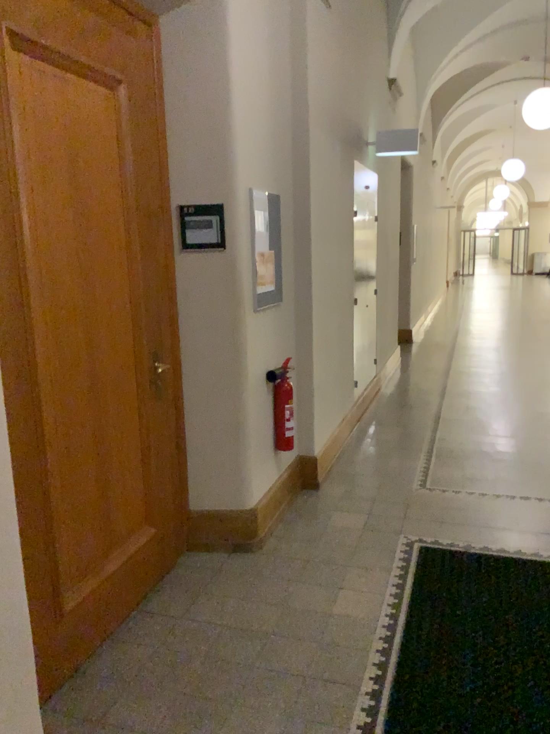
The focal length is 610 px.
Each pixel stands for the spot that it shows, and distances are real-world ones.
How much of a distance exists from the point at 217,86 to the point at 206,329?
3.69 ft

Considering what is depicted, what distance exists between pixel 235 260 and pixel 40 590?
5.33 feet

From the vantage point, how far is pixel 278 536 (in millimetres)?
3262

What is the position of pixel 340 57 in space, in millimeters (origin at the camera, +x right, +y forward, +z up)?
(482, 4355, 2164)

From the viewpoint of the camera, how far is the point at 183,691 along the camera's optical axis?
211 centimetres

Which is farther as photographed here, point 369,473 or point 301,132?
point 369,473

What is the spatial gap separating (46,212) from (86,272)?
30 centimetres

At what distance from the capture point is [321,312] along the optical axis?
3.97m

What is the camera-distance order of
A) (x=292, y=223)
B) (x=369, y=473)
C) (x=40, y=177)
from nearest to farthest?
(x=40, y=177), (x=292, y=223), (x=369, y=473)

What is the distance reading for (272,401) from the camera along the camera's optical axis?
3.35 metres

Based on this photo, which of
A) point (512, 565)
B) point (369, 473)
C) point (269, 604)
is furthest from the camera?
point (369, 473)

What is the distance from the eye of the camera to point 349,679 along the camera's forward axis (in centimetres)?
214

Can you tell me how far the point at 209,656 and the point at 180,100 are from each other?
2.34 metres

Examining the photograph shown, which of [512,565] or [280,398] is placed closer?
[512,565]

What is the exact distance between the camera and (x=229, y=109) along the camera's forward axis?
2777mm

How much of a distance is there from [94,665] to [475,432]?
11.5ft

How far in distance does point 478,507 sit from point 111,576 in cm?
212

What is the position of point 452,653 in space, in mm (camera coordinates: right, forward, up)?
(668, 2266, -1101)

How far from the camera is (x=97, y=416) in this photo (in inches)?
92.6

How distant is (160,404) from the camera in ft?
9.18

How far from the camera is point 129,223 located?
2.55m

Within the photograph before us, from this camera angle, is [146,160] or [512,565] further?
[512,565]

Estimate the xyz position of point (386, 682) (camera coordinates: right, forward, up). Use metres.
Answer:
(0.40, 2.12, -1.13)
